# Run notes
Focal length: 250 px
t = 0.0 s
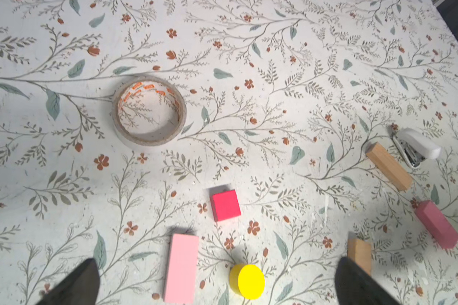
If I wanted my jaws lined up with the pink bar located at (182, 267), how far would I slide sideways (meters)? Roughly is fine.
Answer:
left: 0.03 m
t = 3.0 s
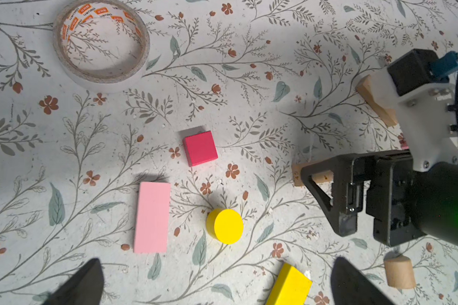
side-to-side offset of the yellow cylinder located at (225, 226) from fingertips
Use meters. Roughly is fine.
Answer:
right: 0.01 m
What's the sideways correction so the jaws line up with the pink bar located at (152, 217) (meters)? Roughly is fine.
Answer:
left: 0.06 m
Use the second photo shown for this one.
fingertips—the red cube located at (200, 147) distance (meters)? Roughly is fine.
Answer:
0.17 m
